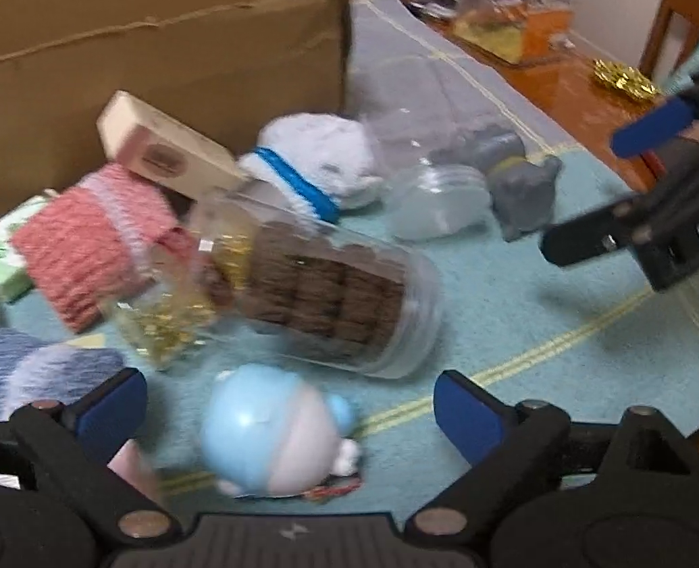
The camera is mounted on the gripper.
How far away from the viewer does the round blue-and-white toy located at (279,431) sit? -> 6.0 in.
Which sits in front relative to the camera, the spot at pixel (579,448) or the spot at pixel (1,232)? -> The spot at pixel (579,448).
What's the distance from my viewpoint to the open cardboard box located at (110,100)? -> 9.2 in.
Estimate depth: the spot at pixel (50,236). -> 8.1 in.
From where the camera sits, does the spot at pixel (444,55) lie nearer than the spot at pixel (275,33)? Answer yes or no. -> No.
Please estimate how far the open cardboard box located at (110,100) lies from the round blue-and-white toy located at (279,431). -> 7.7 in.
